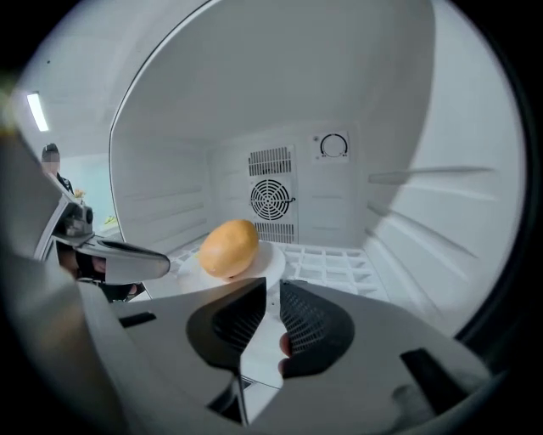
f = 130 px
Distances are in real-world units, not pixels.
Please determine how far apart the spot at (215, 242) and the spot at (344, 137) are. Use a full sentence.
The straight-line distance between the spot at (215, 242) and the spot at (344, 137) is 248 millimetres.

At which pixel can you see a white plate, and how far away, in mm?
(269, 254), 194 millimetres

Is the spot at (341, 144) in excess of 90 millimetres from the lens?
Yes.

